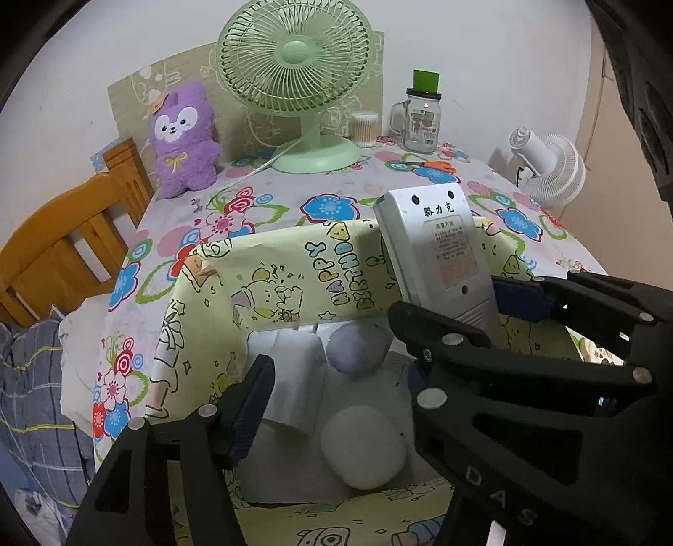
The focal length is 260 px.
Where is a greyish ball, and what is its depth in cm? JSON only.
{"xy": [357, 348], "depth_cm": 17.3}
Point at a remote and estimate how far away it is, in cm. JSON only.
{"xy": [437, 252], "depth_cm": 10.3}
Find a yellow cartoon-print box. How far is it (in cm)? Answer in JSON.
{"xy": [295, 272], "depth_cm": 15.5}
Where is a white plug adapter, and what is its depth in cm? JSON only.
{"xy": [290, 378], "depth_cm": 13.4}
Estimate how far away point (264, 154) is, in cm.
47.8
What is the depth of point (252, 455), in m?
0.14
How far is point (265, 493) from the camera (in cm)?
12.4
